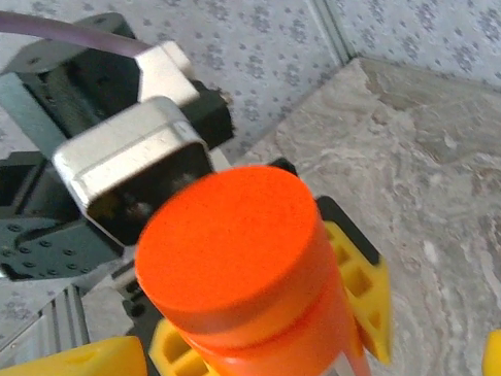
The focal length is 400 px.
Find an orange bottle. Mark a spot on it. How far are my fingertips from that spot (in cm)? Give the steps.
Where the fingertips would meet: pixel (314, 352), depth ≈ 9.3 cm
Orange bottle: pixel (236, 259), depth ≈ 9.6 cm
Ahead = object depth − fingertip depth = 9.6 − 9.3 = 0.3 cm
Right of the fingertips ≈ -1.8 cm
Down from the fingertips ≈ -2.1 cm
Total distance = √(ahead² + right² + down²) = √(0.3² + (-1.8)² + (-2.1)²) = 2.8 cm
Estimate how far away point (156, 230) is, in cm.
10.9
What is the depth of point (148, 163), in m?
0.119
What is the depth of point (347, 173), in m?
0.624
